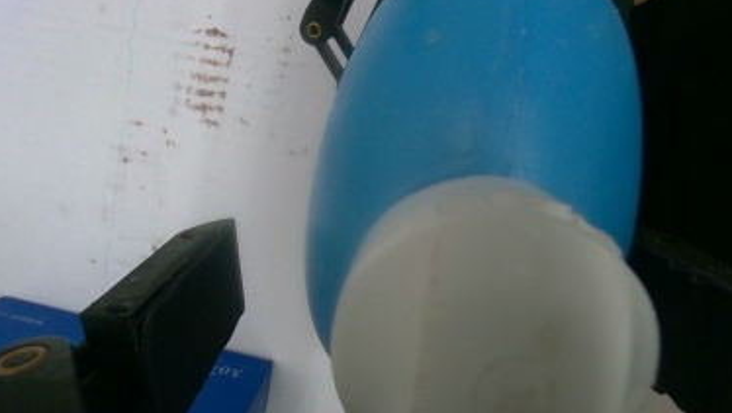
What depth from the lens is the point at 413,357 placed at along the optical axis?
0.064 m

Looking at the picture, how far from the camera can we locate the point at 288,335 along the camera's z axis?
36.9 centimetres

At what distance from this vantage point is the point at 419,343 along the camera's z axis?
0.063 metres

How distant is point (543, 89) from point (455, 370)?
48 millimetres

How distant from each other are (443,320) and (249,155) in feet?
0.990

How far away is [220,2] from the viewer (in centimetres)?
31.9

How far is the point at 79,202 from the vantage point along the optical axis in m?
0.357

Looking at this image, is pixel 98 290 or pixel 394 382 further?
pixel 98 290

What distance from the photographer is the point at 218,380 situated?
333 millimetres

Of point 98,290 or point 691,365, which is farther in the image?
point 98,290

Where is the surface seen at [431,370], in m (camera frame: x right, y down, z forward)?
(0.010, 0.025, 0.063)

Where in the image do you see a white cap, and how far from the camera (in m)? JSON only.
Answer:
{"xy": [494, 316], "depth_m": 0.061}

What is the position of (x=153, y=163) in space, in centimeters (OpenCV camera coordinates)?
(-17.1, -3.5, 34.6)

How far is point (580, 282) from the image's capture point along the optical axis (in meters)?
0.059

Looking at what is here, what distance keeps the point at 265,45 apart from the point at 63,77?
163mm

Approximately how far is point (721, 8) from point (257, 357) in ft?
1.594

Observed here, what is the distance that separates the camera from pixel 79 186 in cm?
35.5

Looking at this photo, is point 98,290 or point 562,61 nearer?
point 562,61
